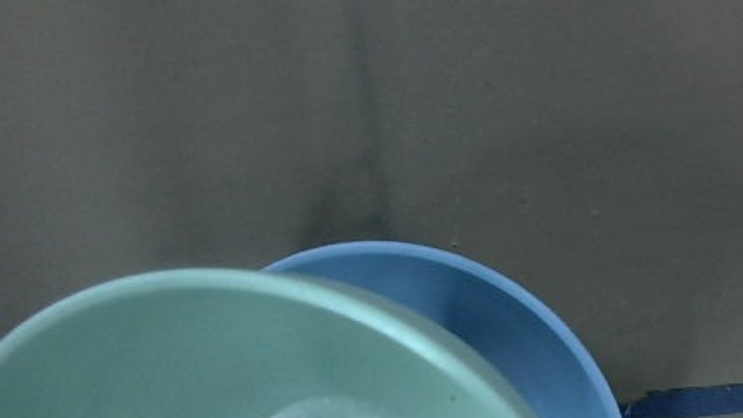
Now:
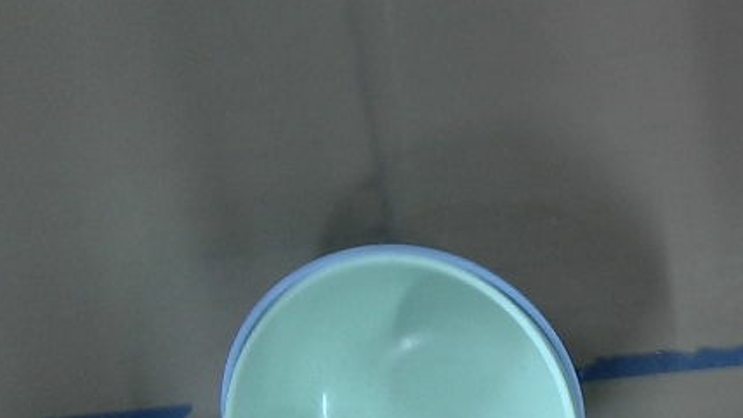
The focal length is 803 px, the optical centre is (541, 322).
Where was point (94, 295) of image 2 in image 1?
[18, 301]
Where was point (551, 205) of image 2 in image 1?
[593, 192]
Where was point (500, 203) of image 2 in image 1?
[528, 190]
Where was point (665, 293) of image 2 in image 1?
[739, 309]
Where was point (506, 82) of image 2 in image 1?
[539, 33]
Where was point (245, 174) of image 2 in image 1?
[207, 150]
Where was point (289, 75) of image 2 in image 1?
[264, 24]
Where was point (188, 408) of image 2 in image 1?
out of view
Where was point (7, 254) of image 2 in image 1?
out of view
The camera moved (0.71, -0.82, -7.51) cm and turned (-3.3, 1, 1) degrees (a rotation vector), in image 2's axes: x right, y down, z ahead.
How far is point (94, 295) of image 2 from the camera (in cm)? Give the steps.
Match in image 1: (18, 301)
Lens distortion: small
With the camera's turn undone = (18, 301) rotated by (3.3, -1, -1) degrees = (-4, 263)
Shift in x = -4 − 94 = -98 px
Pixels from centre = -4 − 541 = -545 px
Depth = (focal length × move right − pixels from centre × move ahead) ÷ shift = (803 × 0.71 − (-545) × (-7.51)) ÷ (-98) = (570.13 − 4092.95) ÷ (-98) = -3522.82 ÷ (-98) = 35.9 cm
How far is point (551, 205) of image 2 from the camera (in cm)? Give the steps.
Match in image 1: (593, 192)
Lens distortion: small
With the camera's turn undone = (593, 192) rotated by (3.3, -1, -1) degrees = (577, 143)
Shift in y = 143 − 205 = -62 px
Pixels from centre = 143 − 322 = -179 px
Depth = (focal length × move down − pixels from centre × move ahead) ÷ shift = (803 × (-0.82) − (-179) × (-7.51)) ÷ (-62) = (-658.46 − 1344.29) ÷ (-62) = -2002.75 ÷ (-62) = 32.3 cm
